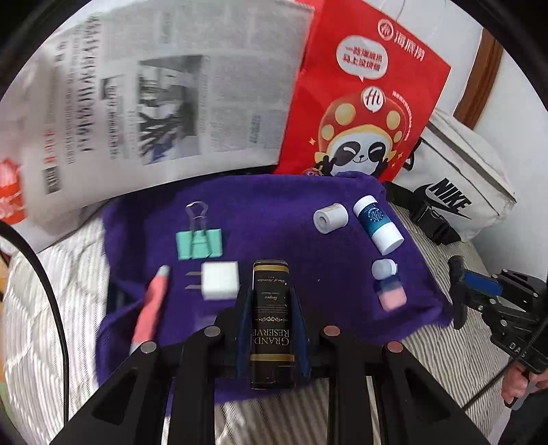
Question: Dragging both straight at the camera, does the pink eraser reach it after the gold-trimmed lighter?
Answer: yes

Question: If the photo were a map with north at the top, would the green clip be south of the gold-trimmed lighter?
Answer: no

